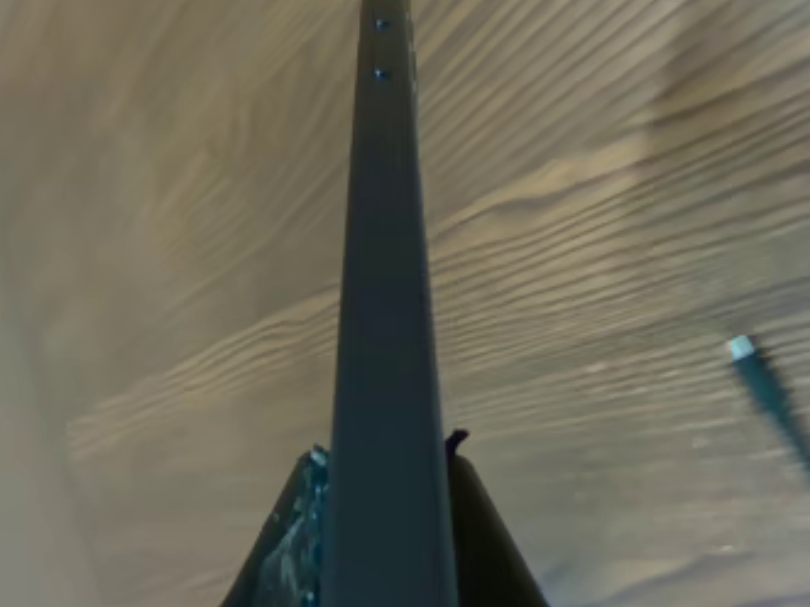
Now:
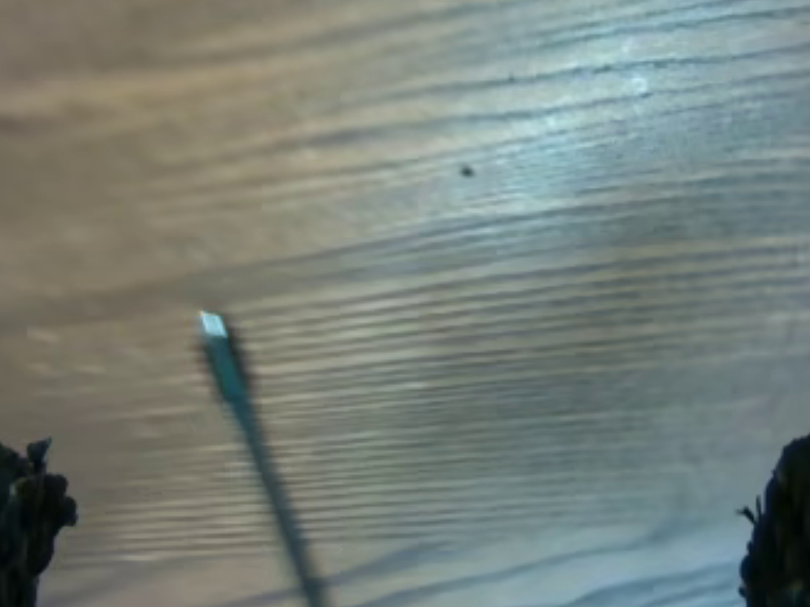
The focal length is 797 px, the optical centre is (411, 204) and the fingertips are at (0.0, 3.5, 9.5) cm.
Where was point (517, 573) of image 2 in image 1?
out of view
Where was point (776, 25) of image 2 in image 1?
out of view
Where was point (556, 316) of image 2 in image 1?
out of view
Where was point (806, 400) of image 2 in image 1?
out of view
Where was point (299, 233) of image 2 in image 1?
[803, 255]
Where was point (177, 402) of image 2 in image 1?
[720, 415]
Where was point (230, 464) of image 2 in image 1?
[783, 468]
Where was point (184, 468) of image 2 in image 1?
[741, 472]
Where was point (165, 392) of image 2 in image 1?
[708, 406]
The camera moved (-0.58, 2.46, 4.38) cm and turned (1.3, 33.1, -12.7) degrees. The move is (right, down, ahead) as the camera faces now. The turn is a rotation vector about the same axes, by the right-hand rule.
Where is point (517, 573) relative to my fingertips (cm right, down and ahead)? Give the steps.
Match in image 1: out of view, so can't triangulate
Depth by eye ~ 22.8 cm
Right of the camera = (x - centre x) * depth / focal length = (517 - 411) * 22.8 / 797 = 3.0 cm
Down from the camera = (y - centre y) * depth / focal length = (573 - 204) * 22.8 / 797 = 10.6 cm
From the fingertips = (right, down, depth) - fingertips = (3.0, 10.6, 22.8) - (0.0, 3.5, 9.5) = (3.0, 7.1, 13.3) cm
If I closed now, would that point be between the fingertips? no
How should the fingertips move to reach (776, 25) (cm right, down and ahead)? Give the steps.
Match in image 1: out of view, so can't triangulate
Depth by eye ~ 20.9 cm
Right of the camera = (x - centre x) * depth / focal length = (776 - 411) * 20.9 / 797 = 9.6 cm
Down from the camera = (y - centre y) * depth / focal length = (25 - 204) * 20.9 / 797 = -4.7 cm
From the fingertips = (right, down, depth) - fingertips = (9.6, -4.7, 20.9) - (0.0, 3.5, 9.5) = (9.6, -8.2, 11.4) cm
If I closed now, would that point be between the fingertips? no
